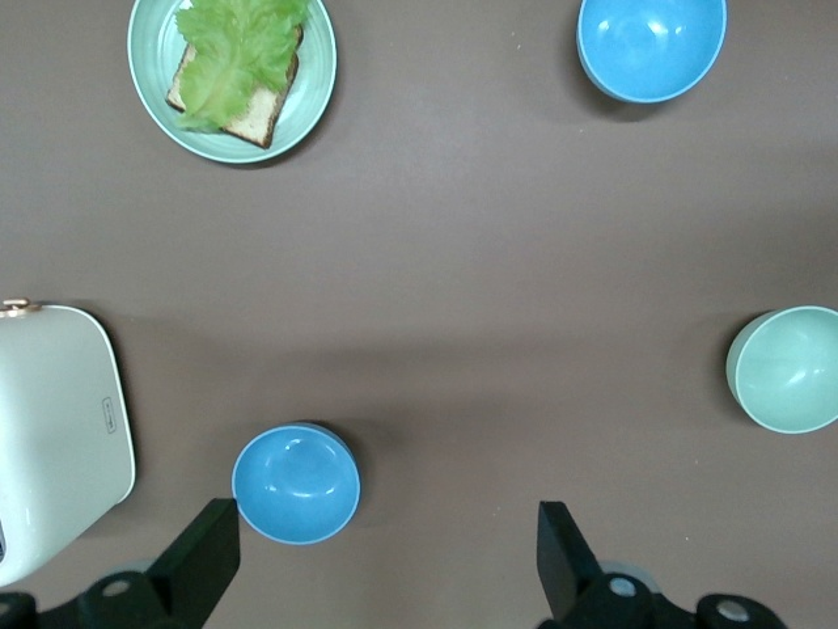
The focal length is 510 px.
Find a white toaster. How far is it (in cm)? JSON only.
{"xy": [66, 435], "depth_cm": 46.6}
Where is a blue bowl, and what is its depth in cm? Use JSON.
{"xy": [644, 49], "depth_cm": 49.9}
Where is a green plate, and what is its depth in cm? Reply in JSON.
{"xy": [155, 42], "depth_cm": 49.0}
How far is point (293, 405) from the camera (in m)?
0.579
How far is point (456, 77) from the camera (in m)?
0.512
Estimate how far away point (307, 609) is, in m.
0.630
